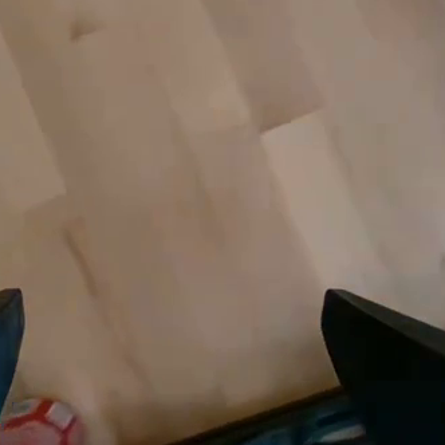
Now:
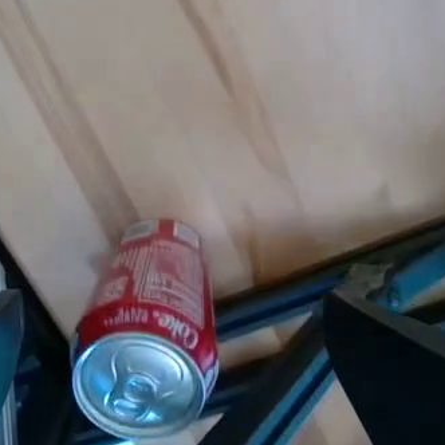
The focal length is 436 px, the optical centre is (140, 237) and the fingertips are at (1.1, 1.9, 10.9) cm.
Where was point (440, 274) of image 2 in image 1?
out of view
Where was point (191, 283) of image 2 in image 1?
out of view
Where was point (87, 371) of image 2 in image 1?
out of view
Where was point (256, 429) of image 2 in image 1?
out of view
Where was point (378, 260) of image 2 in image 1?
out of view
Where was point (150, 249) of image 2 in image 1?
[18, 431]
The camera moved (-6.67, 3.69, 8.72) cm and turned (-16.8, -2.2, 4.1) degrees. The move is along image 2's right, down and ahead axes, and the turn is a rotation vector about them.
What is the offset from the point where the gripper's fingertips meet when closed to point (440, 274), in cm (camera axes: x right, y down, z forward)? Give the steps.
Match in image 1: out of view, so can't triangulate
Estimated depth ≈ 23.1 cm
Right of the camera ≈ 16.1 cm
Down from the camera ≈ 2.0 cm
Offset = (right, down, depth) − fingertips = (16.1, 2.0, 23.1) − (1.1, 1.9, 10.9) = (15.0, 0.1, 12.2) cm
Between the fingers? no
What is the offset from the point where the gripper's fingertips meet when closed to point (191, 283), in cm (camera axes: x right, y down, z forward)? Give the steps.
Match in image 1: out of view, so can't triangulate
Estimated depth ≈ 21.1 cm
Right of the camera = (x − centre x) × depth / focal length = (191 − 140) × 21.1 / 436 = 2.5 cm
Down from the camera = (y − centre y) × depth / focal length = (283 − 237) × 21.1 / 436 = 2.2 cm
Offset = (right, down, depth) − fingertips = (2.5, 2.2, 21.1) − (1.1, 1.9, 10.9) = (1.4, 0.3, 10.2) cm
Between the fingers? no
